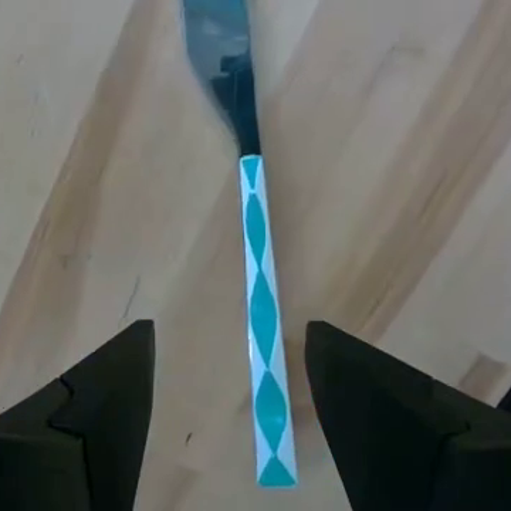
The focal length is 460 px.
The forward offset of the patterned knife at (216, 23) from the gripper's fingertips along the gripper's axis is 4.8 cm.
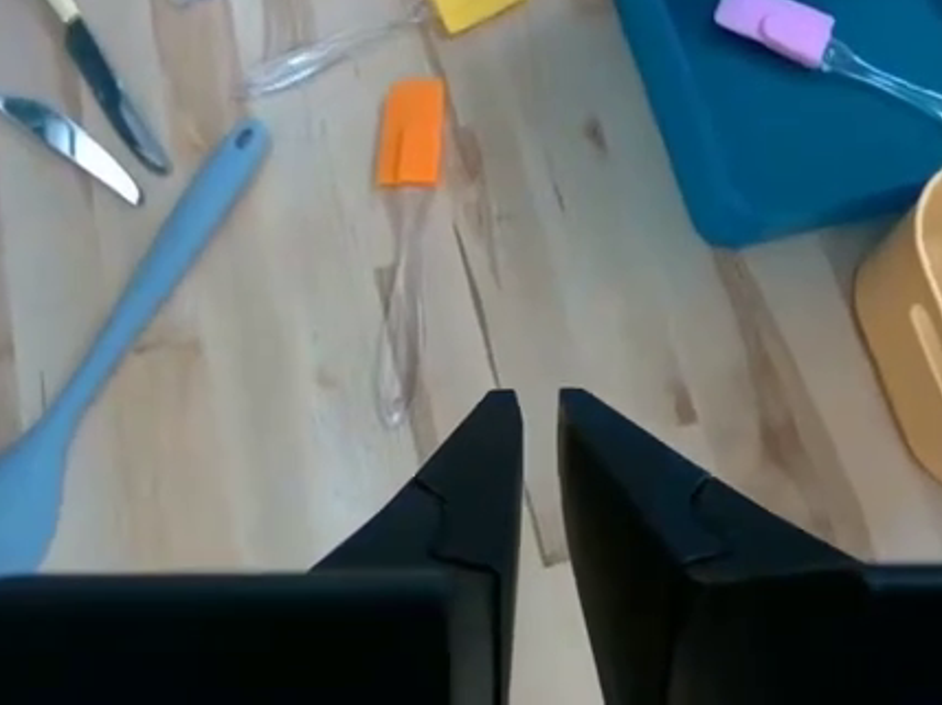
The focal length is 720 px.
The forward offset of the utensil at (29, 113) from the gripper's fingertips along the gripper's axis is 28.5 cm.
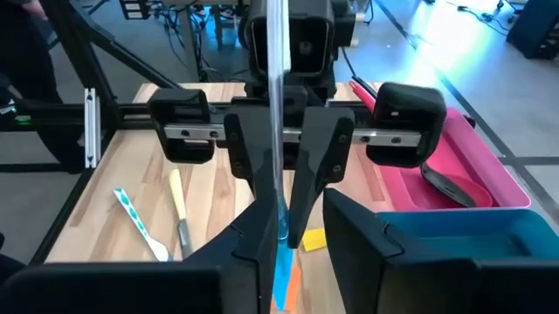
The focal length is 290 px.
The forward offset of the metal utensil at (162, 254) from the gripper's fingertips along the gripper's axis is 24.7 cm.
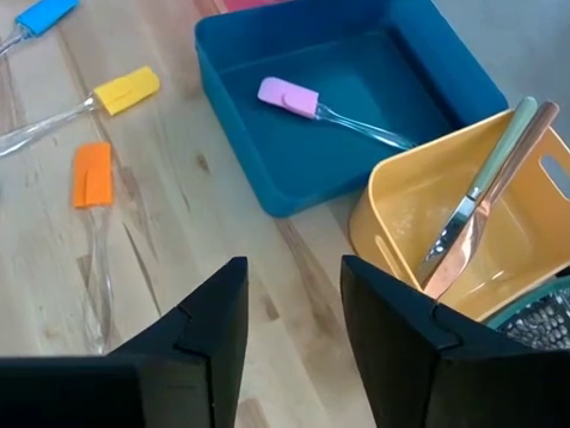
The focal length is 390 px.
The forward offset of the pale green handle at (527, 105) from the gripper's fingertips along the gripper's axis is 25.1 cm.
